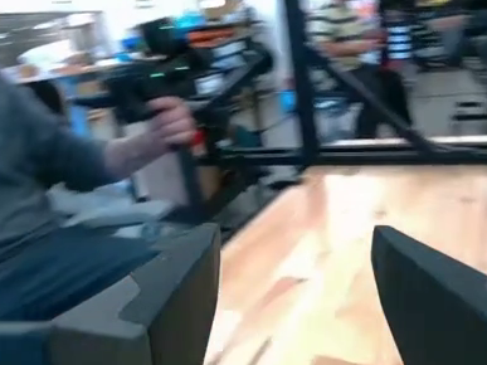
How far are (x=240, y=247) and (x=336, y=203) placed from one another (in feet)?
0.570

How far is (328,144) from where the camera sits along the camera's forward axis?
82.4cm

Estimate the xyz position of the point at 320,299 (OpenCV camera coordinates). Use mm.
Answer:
(77, 116, 409)

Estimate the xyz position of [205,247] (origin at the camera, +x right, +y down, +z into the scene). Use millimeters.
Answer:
(-8, 14, 88)

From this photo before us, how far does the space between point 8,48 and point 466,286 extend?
4121mm

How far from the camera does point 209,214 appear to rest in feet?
7.058

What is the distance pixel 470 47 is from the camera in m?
0.491

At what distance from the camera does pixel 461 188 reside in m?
0.593

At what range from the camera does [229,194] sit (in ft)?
7.589

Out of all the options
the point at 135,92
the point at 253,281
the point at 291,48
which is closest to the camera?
the point at 253,281

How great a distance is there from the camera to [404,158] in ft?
2.395

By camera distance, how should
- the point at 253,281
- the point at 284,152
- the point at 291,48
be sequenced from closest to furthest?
the point at 253,281
the point at 291,48
the point at 284,152

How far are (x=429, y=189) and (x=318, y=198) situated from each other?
168 mm

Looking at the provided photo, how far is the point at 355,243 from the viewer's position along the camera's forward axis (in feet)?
1.636

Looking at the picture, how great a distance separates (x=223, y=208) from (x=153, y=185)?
0.390 meters

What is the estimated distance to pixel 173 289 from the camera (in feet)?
0.228

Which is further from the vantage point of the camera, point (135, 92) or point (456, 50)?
point (135, 92)

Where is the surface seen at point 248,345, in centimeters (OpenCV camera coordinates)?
(0.5, 14.3, 36.3)

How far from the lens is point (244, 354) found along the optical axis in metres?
0.354

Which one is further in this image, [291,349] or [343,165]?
[343,165]

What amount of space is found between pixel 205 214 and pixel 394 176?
152.3 centimetres

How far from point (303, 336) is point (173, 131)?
0.421 metres

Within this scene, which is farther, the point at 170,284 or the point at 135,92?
the point at 135,92
